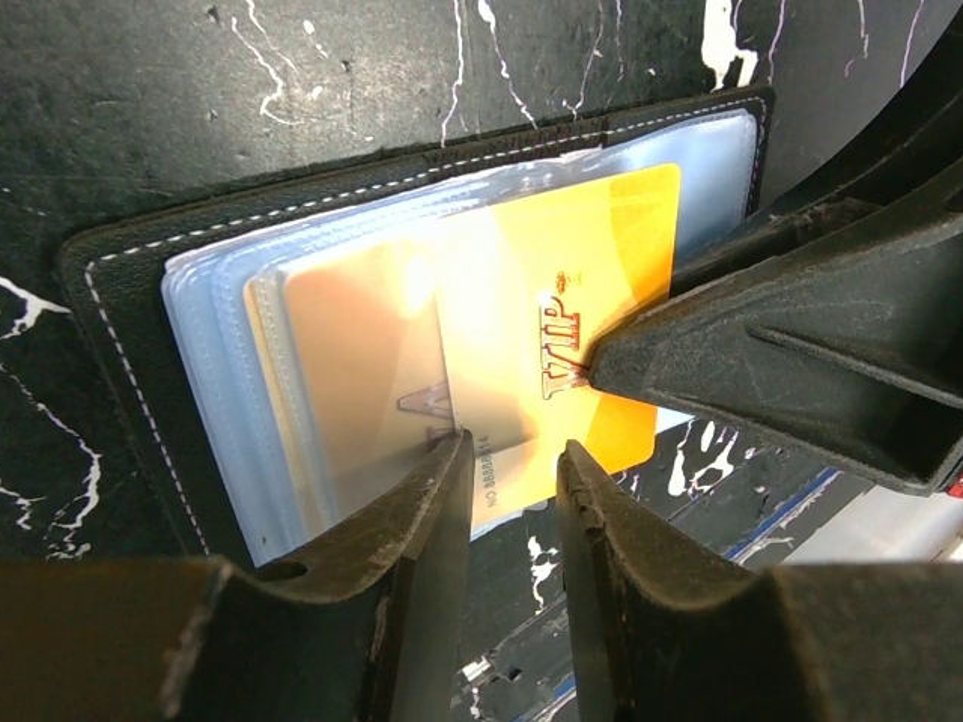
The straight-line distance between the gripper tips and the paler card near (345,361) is 1.8 inches.
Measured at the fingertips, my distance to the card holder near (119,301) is 3.3 inches.
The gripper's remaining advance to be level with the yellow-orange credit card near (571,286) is 0.8 inches.
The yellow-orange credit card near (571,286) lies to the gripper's right.
